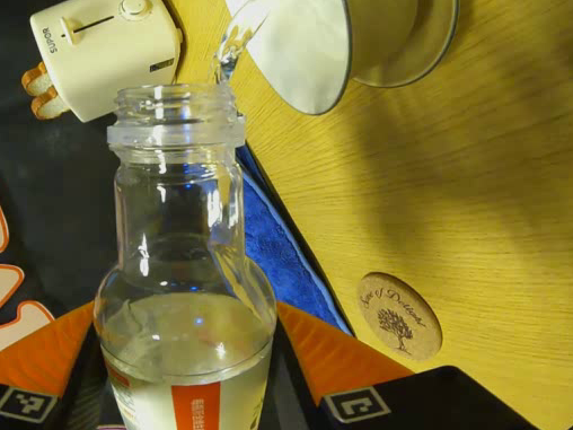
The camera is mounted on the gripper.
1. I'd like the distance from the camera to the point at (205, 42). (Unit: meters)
0.326 meters
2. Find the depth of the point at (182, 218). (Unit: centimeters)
9.9 centimeters
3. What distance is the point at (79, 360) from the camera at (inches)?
3.6 inches
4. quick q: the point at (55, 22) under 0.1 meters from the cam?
no
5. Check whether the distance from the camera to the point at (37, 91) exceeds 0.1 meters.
yes
